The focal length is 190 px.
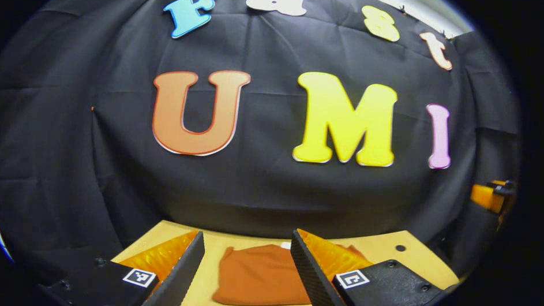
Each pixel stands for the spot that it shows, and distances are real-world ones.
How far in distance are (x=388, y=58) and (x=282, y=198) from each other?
0.727m

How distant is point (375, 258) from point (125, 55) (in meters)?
1.253

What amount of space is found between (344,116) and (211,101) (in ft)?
1.345

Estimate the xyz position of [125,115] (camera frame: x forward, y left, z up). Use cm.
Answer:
(49.9, 52.3, 16.3)

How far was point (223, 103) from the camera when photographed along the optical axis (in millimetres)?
525

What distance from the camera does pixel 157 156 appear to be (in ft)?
1.720

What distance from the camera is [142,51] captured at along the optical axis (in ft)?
1.586

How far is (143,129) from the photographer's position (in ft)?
1.685

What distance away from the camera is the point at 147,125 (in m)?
0.515

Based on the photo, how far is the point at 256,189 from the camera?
54.6 centimetres

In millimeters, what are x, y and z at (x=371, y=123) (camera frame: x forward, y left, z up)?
(538, -330, 111)

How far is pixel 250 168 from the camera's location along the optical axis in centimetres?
53.8

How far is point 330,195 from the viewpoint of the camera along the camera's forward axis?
1.830 ft

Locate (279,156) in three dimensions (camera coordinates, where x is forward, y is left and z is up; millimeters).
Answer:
(533, -22, -10)

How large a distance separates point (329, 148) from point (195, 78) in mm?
490

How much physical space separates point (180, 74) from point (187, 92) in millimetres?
85

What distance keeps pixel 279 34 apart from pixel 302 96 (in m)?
0.280

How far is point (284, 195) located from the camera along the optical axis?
55.2 cm
